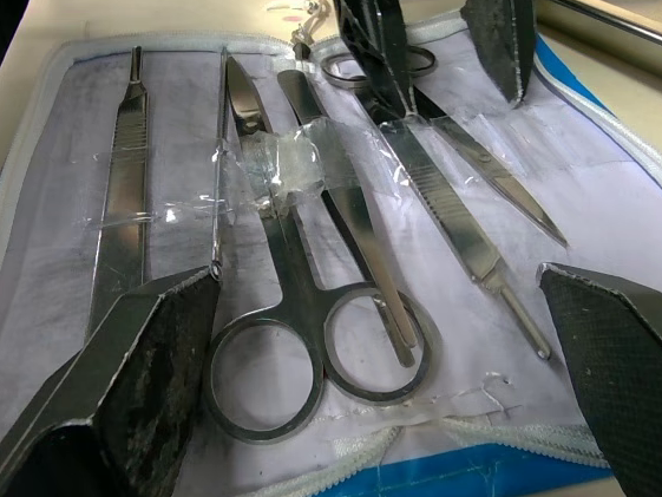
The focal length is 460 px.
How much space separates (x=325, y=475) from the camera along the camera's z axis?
78mm

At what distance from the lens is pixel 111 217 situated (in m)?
0.115

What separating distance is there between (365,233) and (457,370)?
3.8 cm

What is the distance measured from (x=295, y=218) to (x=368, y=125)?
47 mm

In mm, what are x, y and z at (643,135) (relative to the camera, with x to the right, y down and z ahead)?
(97, -35, 142)

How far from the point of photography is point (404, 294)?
0.102 meters

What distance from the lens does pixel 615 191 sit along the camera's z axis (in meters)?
0.122

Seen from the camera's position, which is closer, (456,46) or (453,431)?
(453,431)

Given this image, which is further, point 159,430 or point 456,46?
point 456,46

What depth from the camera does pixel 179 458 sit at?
75 millimetres

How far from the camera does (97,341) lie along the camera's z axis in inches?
2.58

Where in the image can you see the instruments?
[300, 267]

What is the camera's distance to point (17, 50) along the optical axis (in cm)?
18.9

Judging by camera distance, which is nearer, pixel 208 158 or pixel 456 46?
pixel 208 158

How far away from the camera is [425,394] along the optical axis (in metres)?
0.088

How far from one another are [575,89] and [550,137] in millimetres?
31

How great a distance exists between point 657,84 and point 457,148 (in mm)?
94

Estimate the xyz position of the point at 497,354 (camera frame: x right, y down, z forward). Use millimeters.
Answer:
(34, 22, 93)
